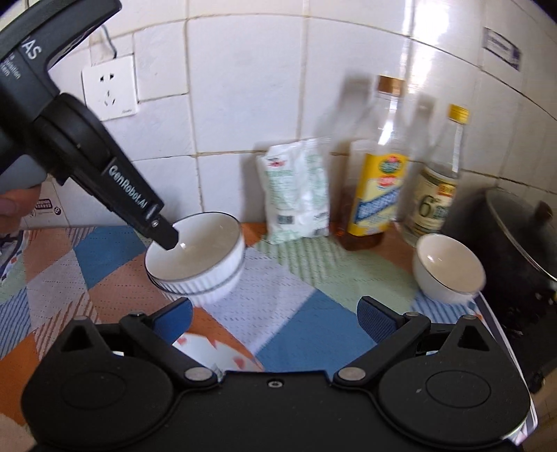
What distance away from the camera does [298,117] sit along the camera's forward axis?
0.34 meters

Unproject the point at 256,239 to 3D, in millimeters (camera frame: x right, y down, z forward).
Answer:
(-32, 0, 415)

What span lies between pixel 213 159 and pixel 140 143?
0.12 meters

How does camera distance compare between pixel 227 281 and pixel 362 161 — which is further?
pixel 362 161

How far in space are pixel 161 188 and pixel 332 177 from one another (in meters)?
0.28

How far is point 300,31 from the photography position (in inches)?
10.00

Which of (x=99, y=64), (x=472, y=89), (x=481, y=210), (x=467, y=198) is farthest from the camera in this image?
(x=467, y=198)

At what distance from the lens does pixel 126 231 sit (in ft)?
1.34

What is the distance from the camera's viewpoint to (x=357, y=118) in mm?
340

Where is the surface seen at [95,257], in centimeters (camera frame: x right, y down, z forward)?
(-30.7, 3.0, 36.1)

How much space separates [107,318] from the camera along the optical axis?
0.923 ft

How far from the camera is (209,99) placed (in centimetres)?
30.9

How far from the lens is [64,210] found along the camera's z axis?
39.0 centimetres

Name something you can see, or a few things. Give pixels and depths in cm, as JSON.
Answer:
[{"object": "wall socket", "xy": [110, 90], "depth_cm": 26.8}, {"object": "smaller white bowl", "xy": [449, 268], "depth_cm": 33.6}, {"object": "white bag", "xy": [299, 187], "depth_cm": 35.9}, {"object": "patterned dish", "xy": [216, 355], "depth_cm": 22.0}]

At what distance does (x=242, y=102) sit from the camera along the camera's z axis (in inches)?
12.49

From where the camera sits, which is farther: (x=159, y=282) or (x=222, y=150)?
(x=222, y=150)

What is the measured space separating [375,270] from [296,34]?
355 mm

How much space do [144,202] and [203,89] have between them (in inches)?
10.49
